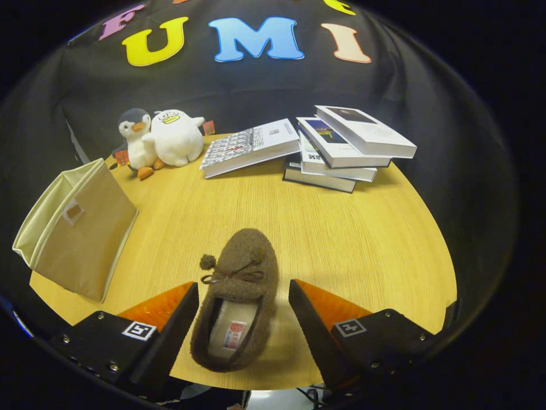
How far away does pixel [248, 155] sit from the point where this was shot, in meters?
Approx. 0.397 m
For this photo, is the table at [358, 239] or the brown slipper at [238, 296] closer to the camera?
The brown slipper
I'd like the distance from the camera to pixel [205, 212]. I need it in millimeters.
Approx. 362 mm
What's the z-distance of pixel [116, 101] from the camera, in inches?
Approx. 19.5 in
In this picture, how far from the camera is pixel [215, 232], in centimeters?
Approx. 32.8 cm
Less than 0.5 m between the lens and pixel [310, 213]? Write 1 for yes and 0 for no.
1
